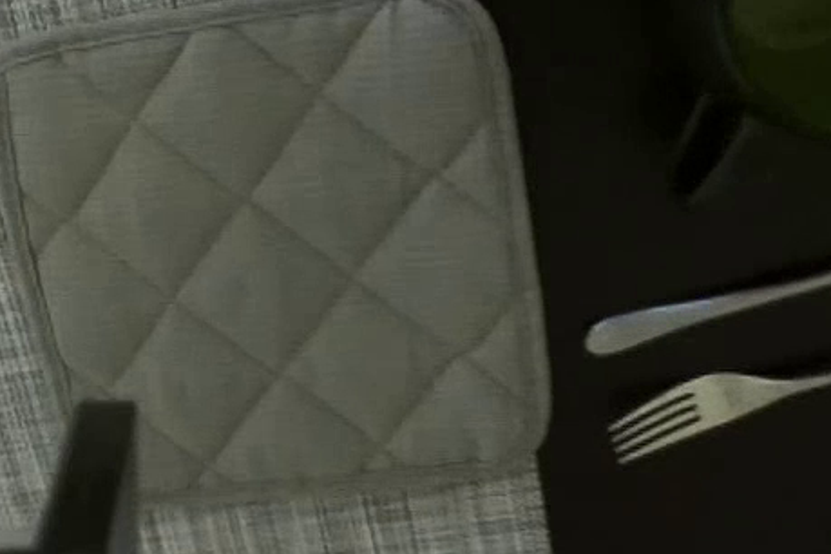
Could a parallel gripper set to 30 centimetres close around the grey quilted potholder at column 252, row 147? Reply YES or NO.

YES

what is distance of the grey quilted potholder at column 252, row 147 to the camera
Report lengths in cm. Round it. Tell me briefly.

About 53 centimetres.

